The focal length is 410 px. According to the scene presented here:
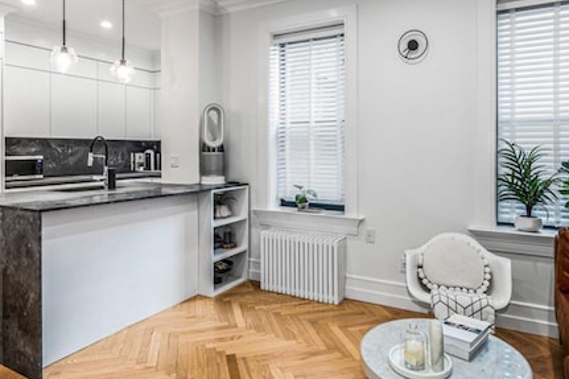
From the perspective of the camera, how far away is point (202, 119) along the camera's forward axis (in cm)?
397

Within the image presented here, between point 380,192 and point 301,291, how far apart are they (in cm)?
111

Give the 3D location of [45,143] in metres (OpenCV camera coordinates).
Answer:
(-2.93, -0.58, 5.18)

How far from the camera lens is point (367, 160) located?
3401mm

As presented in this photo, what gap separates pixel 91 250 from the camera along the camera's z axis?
110 inches

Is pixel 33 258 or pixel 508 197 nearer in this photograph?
pixel 33 258

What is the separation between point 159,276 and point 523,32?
332 centimetres

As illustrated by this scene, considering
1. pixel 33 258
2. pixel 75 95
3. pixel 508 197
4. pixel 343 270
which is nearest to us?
pixel 33 258

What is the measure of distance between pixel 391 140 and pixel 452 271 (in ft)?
3.70

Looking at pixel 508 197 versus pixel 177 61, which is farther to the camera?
pixel 177 61

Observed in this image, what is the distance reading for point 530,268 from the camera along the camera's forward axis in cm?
282

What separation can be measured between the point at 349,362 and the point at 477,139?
1.78 m

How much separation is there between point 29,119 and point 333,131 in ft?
11.4

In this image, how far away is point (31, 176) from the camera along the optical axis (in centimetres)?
483

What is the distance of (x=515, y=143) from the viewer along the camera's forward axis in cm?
287

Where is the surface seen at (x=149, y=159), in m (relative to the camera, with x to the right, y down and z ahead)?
(-2.03, -0.48, 6.31)

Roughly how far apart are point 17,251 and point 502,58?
343 cm

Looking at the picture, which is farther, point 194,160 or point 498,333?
point 194,160

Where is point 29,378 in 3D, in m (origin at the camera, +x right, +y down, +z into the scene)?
(-1.43, 1.06, 2.48)

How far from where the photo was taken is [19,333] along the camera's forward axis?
2.54 meters

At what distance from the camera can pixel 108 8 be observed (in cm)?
422

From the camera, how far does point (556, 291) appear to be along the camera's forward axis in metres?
2.39

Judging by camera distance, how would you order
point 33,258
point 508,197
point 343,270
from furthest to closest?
point 343,270 → point 508,197 → point 33,258
